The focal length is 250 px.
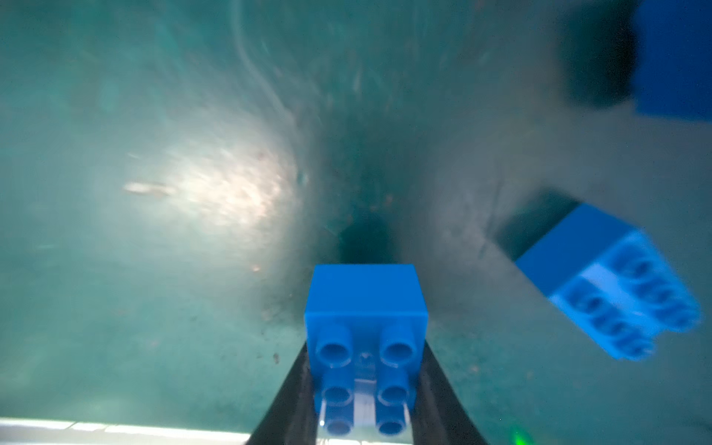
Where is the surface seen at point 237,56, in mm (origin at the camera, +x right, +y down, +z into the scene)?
(-34, -39, 70)

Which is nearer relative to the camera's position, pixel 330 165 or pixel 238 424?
pixel 330 165

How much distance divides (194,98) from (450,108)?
0.077 metres

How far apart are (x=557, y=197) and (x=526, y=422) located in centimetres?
13.3

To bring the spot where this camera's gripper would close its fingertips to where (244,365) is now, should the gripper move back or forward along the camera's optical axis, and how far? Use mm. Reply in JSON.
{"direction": "forward", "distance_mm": 19}

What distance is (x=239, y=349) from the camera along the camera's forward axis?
110mm

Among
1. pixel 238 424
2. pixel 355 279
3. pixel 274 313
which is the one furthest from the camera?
pixel 238 424

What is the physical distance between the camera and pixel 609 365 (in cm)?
13.0

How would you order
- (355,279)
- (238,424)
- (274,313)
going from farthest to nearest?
1. (238,424)
2. (274,313)
3. (355,279)

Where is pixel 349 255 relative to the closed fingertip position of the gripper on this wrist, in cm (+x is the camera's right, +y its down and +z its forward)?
(-0.2, -3.3, 0.1)

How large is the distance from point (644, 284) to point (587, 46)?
0.236 ft

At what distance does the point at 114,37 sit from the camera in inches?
2.62

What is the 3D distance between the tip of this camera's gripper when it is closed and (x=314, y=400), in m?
0.022

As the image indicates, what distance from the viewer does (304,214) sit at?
88 mm

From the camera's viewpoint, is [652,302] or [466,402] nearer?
[652,302]

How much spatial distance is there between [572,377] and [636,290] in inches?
3.25

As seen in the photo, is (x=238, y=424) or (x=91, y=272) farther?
(x=238, y=424)

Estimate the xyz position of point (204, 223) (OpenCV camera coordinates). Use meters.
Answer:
(-0.054, 0.006, 0.087)

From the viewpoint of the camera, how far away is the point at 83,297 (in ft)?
0.313

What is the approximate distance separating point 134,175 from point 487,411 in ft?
0.633

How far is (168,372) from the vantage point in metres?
0.112

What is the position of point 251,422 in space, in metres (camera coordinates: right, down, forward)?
(-0.055, 0.105, 0.129)

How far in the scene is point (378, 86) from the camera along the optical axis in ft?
0.246

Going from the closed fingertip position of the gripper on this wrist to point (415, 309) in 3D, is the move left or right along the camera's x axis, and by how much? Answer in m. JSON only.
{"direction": "right", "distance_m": 0.017}

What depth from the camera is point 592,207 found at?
8.8 cm

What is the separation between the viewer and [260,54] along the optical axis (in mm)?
70
